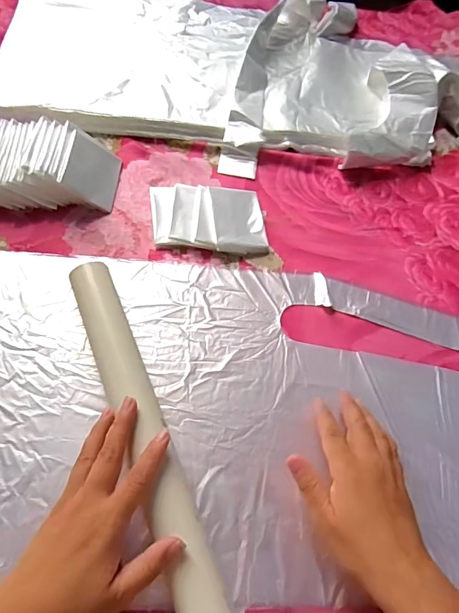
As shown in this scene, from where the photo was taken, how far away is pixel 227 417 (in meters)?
0.386

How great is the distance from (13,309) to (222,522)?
283mm

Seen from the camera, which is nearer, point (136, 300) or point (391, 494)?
point (391, 494)

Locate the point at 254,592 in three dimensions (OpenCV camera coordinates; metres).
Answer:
(0.020, 0.223, 0.322)

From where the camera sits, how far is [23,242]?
0.452m

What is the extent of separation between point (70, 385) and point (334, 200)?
1.233ft

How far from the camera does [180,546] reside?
29.2 cm

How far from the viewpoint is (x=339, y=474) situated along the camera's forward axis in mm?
323

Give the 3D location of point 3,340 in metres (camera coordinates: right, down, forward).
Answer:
(-0.217, 0.033, 0.397)

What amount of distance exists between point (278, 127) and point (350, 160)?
0.105m

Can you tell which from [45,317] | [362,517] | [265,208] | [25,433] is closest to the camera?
[362,517]

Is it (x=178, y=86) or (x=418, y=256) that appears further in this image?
(x=178, y=86)

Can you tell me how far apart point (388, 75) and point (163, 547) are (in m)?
0.630

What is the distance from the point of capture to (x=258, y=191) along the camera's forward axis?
0.520 meters

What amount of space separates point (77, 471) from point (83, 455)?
0.039 ft

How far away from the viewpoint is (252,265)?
0.467 metres

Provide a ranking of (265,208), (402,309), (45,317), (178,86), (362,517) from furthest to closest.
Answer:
(178,86), (265,208), (402,309), (45,317), (362,517)

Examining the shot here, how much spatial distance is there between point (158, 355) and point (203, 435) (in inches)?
3.44

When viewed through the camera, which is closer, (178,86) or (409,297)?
(409,297)

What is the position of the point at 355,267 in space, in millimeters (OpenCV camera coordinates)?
(146, -45, 480)

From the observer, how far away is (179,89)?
563mm

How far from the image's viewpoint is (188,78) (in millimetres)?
576

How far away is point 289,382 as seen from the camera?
0.408 m
